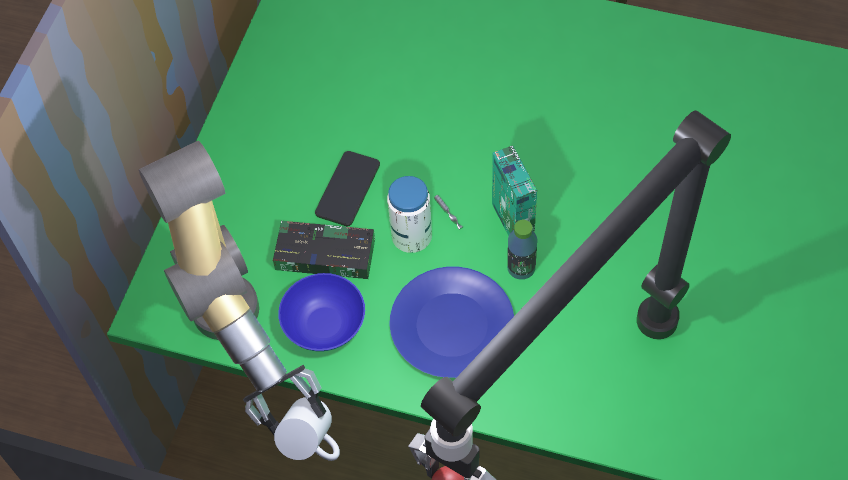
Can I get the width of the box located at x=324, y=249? 0.09 meters
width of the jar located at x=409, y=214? 0.07 meters
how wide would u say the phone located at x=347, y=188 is 0.07 meters
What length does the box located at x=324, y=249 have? 0.17 meters
